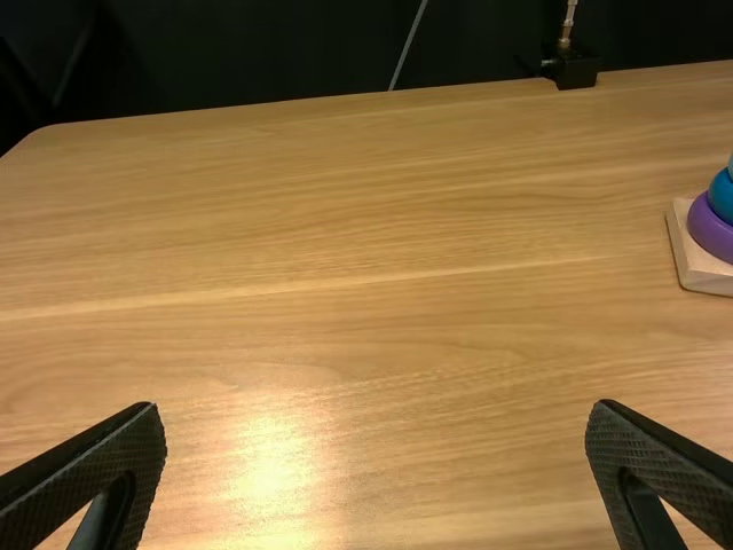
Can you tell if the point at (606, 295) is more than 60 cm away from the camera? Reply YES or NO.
NO
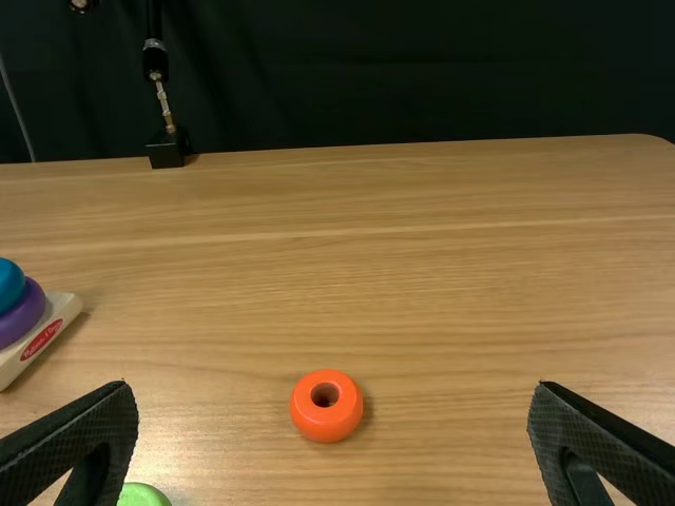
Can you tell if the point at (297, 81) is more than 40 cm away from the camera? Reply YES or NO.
YES
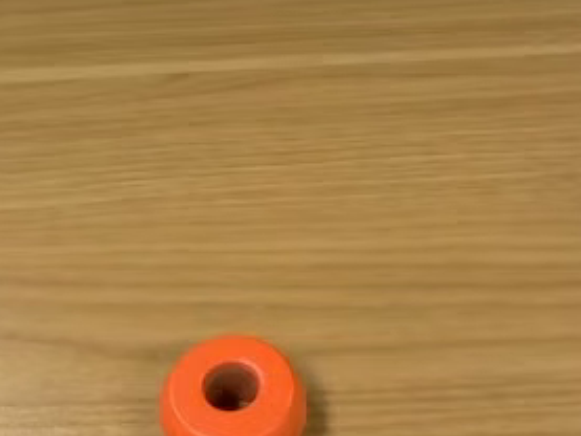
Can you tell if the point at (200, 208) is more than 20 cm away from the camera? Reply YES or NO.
YES
